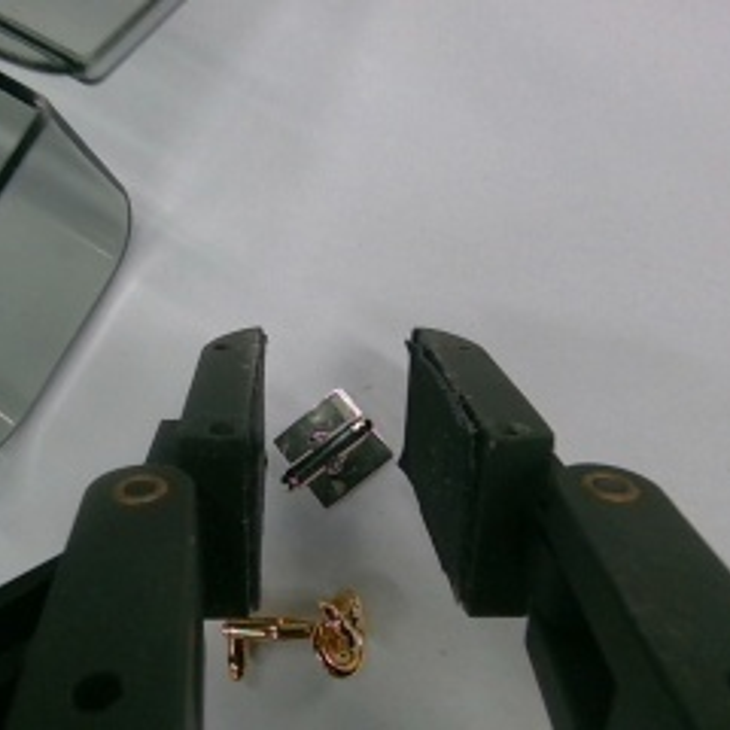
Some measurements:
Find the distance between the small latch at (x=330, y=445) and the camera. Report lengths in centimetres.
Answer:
~12.1cm
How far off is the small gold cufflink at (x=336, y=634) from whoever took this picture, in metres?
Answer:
~0.112m
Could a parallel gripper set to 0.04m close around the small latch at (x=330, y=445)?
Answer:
yes
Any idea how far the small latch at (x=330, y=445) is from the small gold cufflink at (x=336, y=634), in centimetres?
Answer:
~3.2cm
